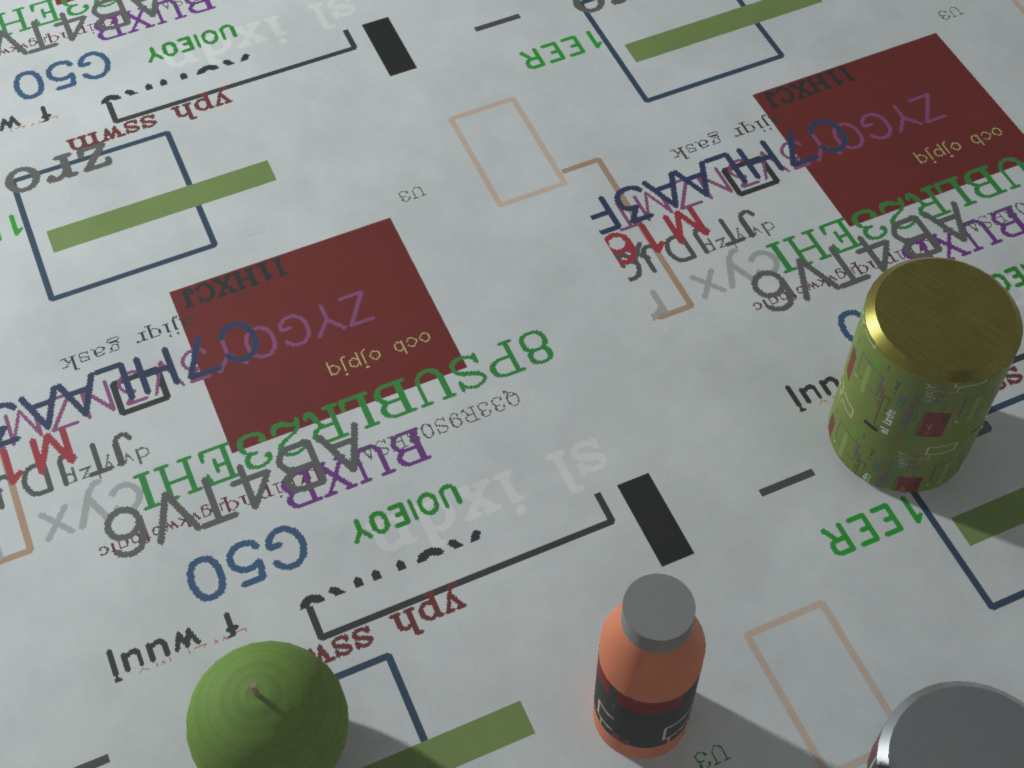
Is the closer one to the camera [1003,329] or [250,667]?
[250,667]

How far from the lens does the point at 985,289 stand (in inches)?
27.54

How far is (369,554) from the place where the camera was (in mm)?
747

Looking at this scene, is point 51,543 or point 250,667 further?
point 51,543

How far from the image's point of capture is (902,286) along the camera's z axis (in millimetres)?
701

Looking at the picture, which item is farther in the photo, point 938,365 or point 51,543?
point 51,543

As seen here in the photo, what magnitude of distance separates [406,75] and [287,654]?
1.400ft

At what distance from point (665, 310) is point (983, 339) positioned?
200 mm

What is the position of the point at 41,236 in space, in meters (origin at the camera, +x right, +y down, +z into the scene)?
(-0.277, -0.087, 0.865)

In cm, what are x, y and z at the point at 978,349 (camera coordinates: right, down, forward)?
(21.6, -1.6, 68.0)

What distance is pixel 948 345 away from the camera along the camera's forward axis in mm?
682

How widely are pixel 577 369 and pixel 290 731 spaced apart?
0.271 meters

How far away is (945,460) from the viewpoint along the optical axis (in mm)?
737

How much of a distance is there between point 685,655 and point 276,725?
0.178 metres

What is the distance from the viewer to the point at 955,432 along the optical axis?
0.714 meters

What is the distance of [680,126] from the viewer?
35.81 inches

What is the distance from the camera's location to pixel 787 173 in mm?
887
